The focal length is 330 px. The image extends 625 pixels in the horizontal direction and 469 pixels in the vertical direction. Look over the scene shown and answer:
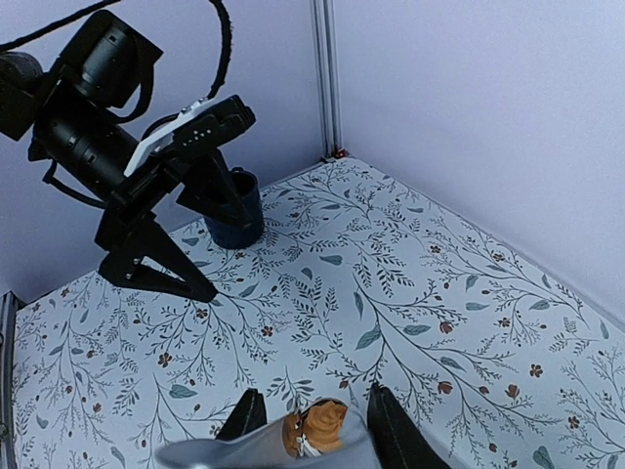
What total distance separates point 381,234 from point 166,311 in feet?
1.03

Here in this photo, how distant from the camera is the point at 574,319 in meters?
0.32

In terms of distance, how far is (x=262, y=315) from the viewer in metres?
0.38

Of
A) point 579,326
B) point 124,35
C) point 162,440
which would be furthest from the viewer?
point 579,326

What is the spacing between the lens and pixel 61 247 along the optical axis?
1.534ft

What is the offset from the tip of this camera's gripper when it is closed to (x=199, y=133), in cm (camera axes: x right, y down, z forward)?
(-7.2, -11.4, 10.0)

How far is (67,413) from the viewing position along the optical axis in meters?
0.28

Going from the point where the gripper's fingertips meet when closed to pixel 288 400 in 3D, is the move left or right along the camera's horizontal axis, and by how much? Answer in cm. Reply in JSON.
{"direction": "left", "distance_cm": 2.6}

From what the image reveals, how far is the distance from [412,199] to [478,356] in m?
0.29

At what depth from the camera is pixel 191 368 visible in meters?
0.33

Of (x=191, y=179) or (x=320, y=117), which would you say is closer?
(x=191, y=179)

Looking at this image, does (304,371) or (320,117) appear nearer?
(304,371)

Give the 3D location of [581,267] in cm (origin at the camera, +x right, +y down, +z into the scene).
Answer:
(35.9, 4.6, 34.5)

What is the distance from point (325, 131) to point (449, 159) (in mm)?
300

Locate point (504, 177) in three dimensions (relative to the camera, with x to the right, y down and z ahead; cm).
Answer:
(26.6, -7.7, 40.9)

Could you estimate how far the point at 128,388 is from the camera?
30.8cm

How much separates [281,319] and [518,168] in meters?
0.36

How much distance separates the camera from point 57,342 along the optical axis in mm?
354

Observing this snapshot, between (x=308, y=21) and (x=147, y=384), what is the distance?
63.2 centimetres

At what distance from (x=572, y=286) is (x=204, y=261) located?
1.727 ft

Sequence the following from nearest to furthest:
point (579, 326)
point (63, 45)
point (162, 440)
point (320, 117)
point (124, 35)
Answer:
point (124, 35) → point (162, 440) → point (579, 326) → point (63, 45) → point (320, 117)

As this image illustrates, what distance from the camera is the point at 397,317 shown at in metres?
0.36

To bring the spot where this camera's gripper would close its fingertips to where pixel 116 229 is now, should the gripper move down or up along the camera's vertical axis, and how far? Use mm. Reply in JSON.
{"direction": "up", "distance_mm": 55}

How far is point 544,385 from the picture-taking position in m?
0.27

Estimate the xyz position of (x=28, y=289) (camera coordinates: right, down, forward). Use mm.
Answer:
(-531, 106, 457)

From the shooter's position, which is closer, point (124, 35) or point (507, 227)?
point (124, 35)

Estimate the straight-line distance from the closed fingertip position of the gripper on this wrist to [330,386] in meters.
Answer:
0.24
